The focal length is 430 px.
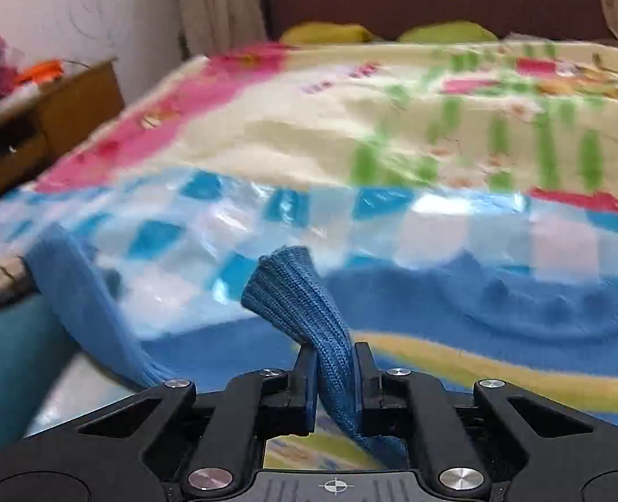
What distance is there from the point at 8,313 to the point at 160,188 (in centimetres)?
25.4

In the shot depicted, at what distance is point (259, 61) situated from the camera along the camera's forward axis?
108.6 cm

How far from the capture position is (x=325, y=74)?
868mm

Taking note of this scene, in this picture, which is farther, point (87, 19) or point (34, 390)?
point (87, 19)

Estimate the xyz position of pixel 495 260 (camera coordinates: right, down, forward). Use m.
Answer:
(0.139, 0.007, 0.300)

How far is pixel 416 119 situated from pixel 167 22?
82.78 inches

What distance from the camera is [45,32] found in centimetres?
146.8

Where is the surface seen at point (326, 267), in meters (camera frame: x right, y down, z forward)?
(0.014, 0.013, 0.352)

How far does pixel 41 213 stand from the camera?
0.598 meters

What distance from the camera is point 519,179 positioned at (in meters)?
0.385

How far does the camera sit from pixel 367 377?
102mm

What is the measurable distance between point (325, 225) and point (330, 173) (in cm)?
9.3

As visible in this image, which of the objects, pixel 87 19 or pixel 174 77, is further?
pixel 87 19

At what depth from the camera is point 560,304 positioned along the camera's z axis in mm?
240

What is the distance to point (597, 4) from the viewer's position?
1.237m

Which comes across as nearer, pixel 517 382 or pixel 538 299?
pixel 517 382

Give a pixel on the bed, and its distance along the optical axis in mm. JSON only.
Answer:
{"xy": [479, 130], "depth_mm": 447}

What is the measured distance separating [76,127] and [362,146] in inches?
45.97
